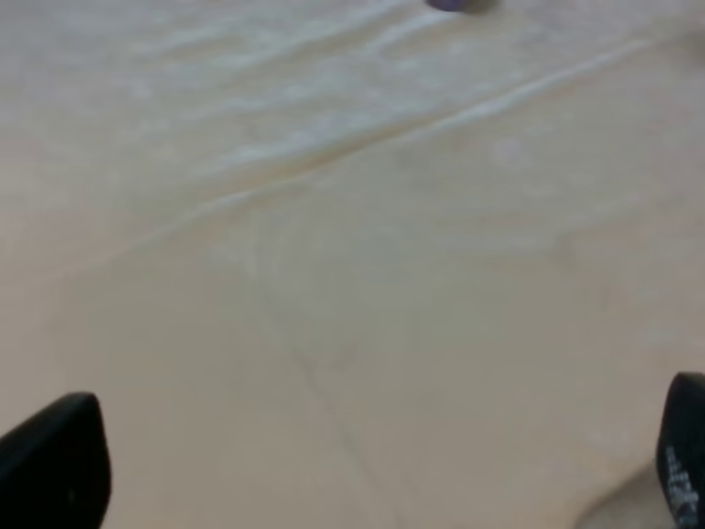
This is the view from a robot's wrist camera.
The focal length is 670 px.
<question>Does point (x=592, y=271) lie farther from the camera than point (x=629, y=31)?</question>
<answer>nope</answer>
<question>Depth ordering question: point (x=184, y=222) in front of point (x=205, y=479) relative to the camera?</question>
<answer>nope</answer>
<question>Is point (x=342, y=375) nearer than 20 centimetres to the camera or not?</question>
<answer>nope</answer>
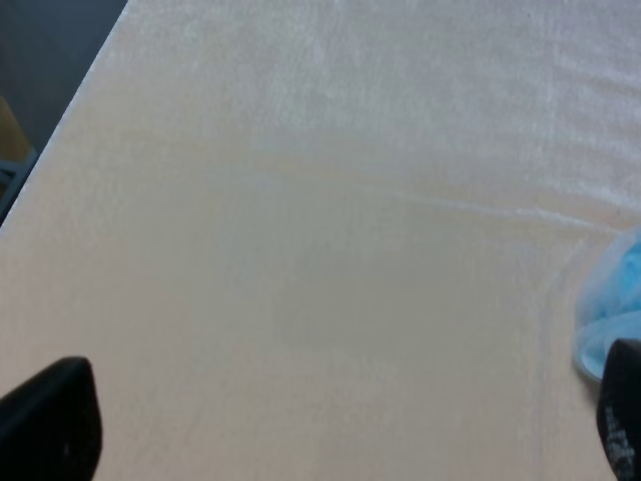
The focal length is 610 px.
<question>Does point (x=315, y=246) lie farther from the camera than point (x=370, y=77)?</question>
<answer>nope</answer>
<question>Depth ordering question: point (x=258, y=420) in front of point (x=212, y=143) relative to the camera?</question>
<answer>yep</answer>
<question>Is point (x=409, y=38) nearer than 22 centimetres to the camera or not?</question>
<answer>nope</answer>
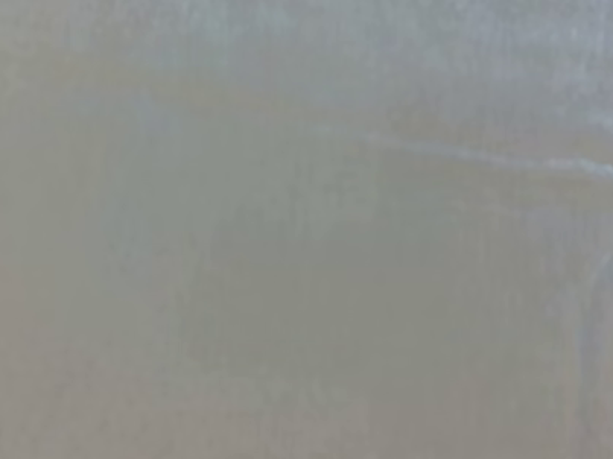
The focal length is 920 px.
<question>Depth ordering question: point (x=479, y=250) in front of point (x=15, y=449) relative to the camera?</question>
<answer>nope</answer>
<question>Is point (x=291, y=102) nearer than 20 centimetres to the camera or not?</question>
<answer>nope</answer>
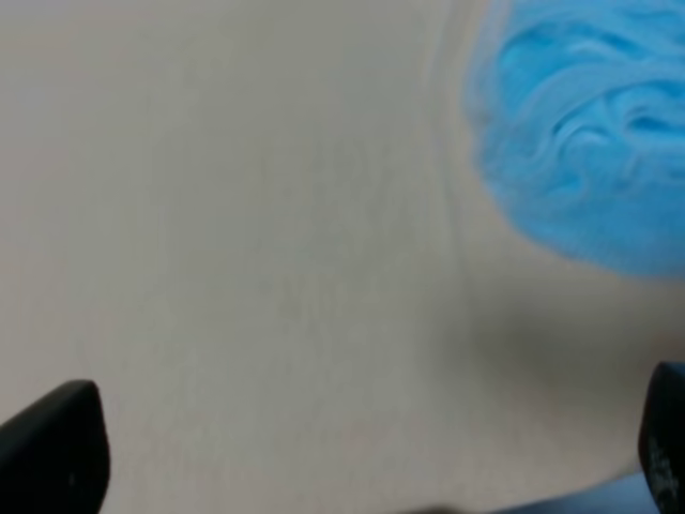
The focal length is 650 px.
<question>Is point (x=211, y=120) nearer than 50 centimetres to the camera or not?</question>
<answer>yep</answer>
